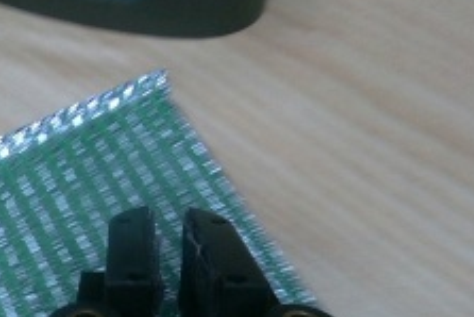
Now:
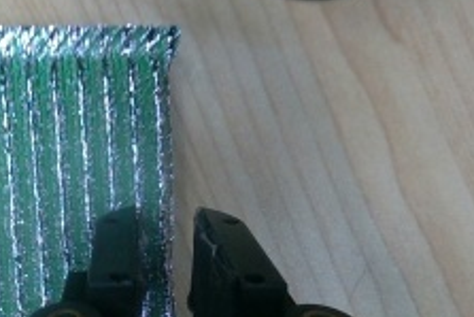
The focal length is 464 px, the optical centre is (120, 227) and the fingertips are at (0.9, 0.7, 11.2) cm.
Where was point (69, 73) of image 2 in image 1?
[102, 124]
